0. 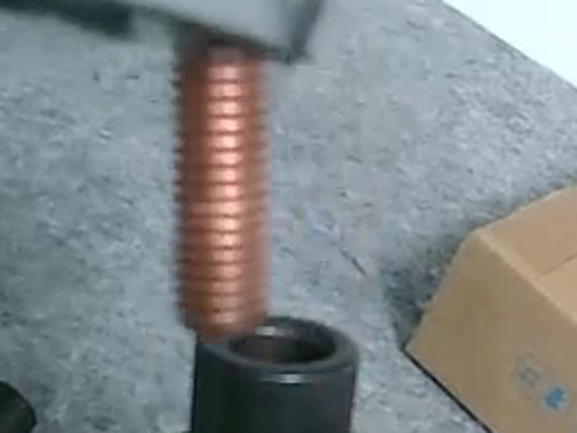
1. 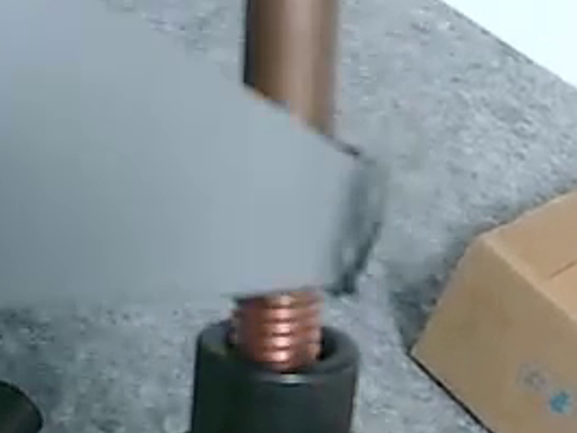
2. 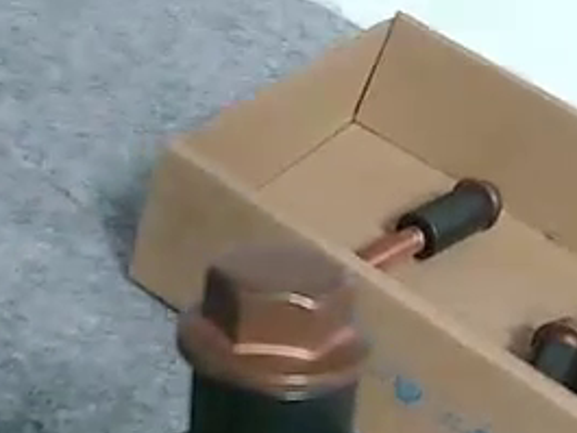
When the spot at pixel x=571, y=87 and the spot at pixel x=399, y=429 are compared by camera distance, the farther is the spot at pixel x=571, y=87.
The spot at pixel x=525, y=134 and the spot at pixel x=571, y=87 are 95 millimeters apart.
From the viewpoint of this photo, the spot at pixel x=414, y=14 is 469 millimeters away.
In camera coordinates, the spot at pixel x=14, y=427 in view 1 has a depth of 229 millimeters.
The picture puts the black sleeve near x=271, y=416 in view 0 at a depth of 107 millimeters.
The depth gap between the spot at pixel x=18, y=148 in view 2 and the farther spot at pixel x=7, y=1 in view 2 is 72 millimeters.
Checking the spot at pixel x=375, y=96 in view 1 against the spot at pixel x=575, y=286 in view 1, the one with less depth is the spot at pixel x=575, y=286 in view 1.
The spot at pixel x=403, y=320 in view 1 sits 314 millimeters from the camera.
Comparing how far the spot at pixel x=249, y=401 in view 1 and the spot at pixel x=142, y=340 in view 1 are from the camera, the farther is the spot at pixel x=142, y=340 in view 1.
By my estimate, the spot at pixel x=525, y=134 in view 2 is 369 millimeters from the camera.
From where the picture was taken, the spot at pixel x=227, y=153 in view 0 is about 96 millimeters away.
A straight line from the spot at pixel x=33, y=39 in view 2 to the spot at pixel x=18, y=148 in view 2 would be 72 millimeters long.
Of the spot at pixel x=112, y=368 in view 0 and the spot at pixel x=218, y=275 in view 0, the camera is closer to the spot at pixel x=218, y=275 in view 0.
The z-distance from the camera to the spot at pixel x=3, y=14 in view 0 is 384 millimeters.
